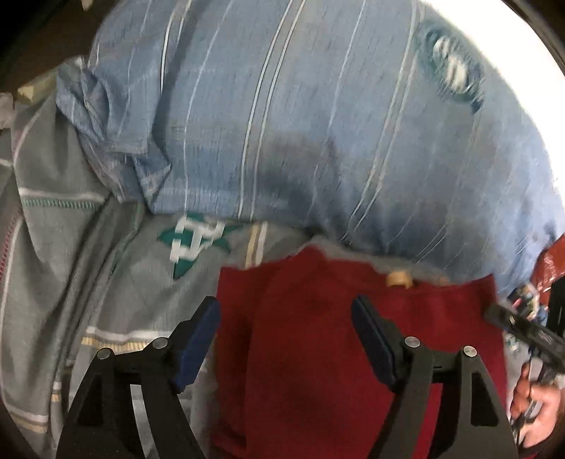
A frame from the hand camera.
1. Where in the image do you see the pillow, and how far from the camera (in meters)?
I can't see the pillow here.
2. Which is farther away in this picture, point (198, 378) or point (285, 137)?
Point (285, 137).
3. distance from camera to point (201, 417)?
0.10 m.
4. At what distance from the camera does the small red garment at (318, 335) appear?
0.15 m.
